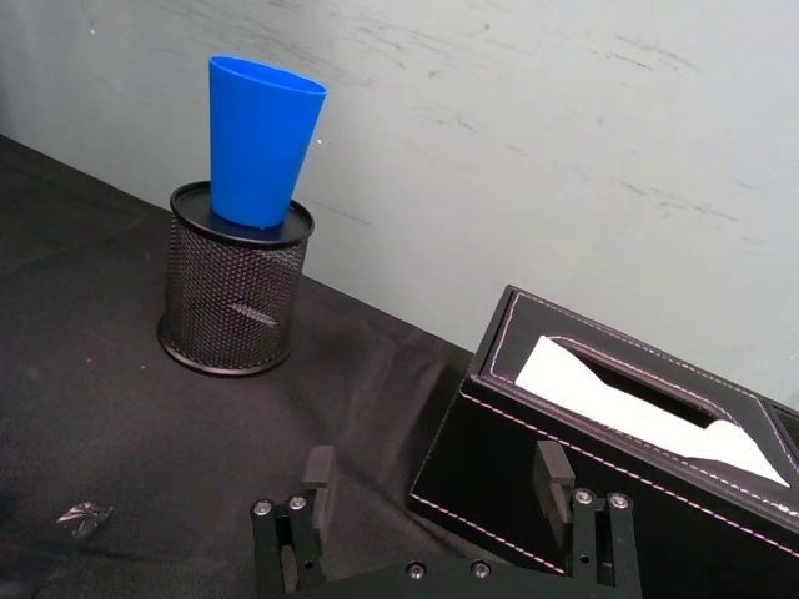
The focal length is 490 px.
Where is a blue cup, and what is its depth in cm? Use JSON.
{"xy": [265, 106], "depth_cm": 24.5}
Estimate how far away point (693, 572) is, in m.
0.222
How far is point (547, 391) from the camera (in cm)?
23.7
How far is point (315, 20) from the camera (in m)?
0.655
